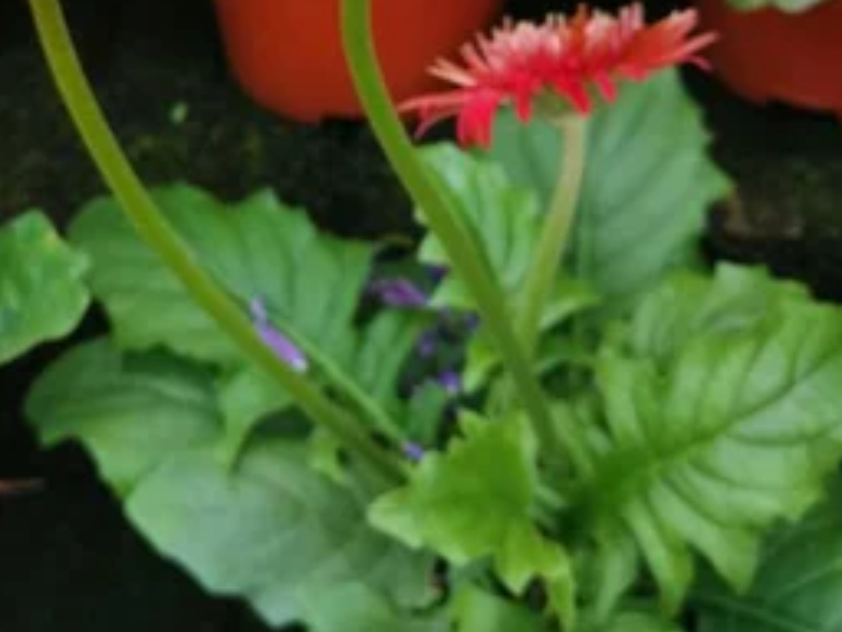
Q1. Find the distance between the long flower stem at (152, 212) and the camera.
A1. 46.7cm

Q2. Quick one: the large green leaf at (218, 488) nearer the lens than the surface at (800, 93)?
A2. yep

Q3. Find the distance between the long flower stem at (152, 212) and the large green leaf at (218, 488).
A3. 10.4cm

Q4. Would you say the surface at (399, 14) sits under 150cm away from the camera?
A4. yep

